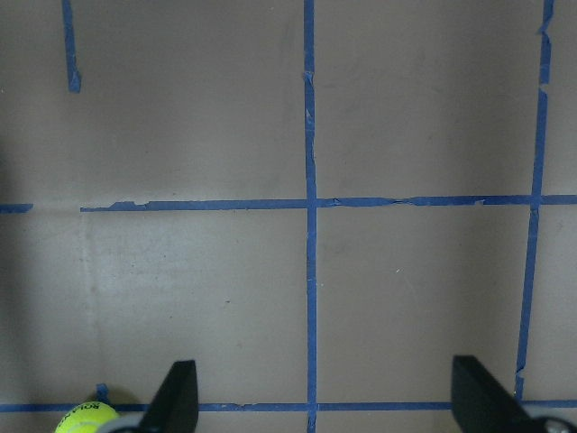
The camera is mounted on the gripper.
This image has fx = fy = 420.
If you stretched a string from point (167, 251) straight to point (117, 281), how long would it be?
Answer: 2.6 inches
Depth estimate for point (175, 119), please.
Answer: 17.1 inches
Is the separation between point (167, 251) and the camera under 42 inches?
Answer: yes
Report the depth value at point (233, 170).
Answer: 17.4 inches
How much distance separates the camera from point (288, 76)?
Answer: 16.7 inches
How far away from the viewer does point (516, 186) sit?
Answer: 17.3 inches
